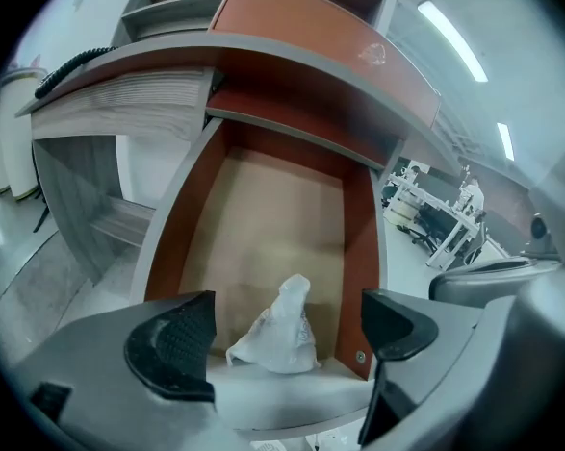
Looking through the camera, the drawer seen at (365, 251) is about 13.8cm away.
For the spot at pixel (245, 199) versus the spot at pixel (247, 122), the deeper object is the spot at pixel (245, 199).
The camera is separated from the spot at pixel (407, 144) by 12.7cm.
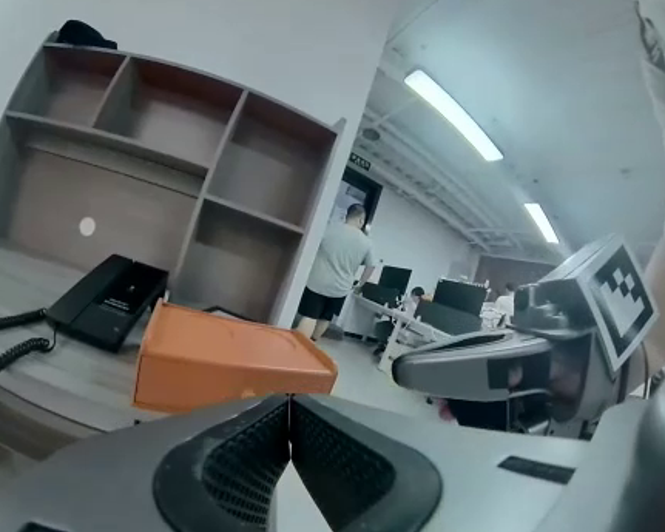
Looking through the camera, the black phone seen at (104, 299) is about 23.9cm away.
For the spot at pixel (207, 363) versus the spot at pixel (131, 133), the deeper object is the spot at pixel (131, 133).
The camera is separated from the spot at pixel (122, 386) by 16.8cm.
